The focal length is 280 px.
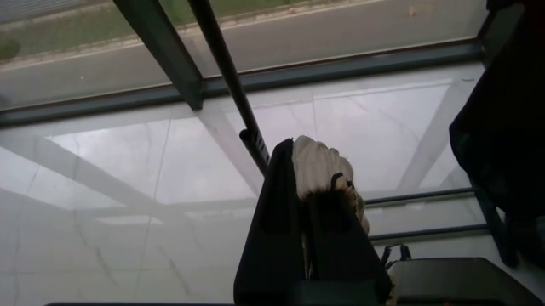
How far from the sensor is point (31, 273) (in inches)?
41.69

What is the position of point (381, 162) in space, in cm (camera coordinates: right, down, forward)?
(42.7, 3.6, 107.6)

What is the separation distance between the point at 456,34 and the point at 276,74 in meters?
0.776

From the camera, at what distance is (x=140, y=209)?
1.107m

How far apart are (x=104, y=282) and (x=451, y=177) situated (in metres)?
1.334

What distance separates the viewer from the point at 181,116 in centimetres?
126.1

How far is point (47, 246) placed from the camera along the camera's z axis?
109.1 centimetres

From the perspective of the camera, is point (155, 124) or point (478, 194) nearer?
point (478, 194)

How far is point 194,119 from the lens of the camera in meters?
1.248

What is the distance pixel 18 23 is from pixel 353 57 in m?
1.296

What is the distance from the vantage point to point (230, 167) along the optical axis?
3.759 feet

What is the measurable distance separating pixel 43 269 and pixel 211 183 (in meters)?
0.713

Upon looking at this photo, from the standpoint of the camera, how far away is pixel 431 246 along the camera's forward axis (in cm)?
95.8

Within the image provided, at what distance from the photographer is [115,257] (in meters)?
1.044

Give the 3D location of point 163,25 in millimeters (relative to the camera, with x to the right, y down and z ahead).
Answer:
(-382, -453, 979)

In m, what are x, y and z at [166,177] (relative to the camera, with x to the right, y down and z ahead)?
(-0.437, 0.099, 1.152)

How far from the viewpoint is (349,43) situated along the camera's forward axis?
46.47 inches

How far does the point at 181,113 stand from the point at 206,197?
423 millimetres

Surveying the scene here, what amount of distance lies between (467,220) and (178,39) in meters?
1.253

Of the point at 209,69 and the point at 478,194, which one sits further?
the point at 209,69
